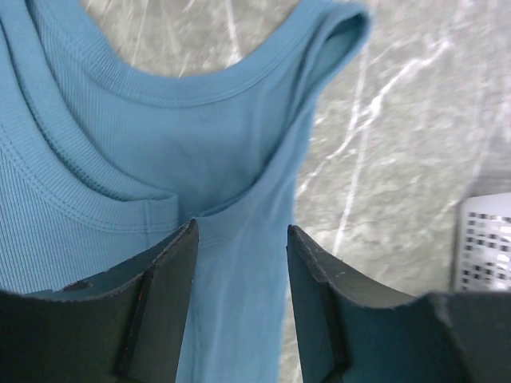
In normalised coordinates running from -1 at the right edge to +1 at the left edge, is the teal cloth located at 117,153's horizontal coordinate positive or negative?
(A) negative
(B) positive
B
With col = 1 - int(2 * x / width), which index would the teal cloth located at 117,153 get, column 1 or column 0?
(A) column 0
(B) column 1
B
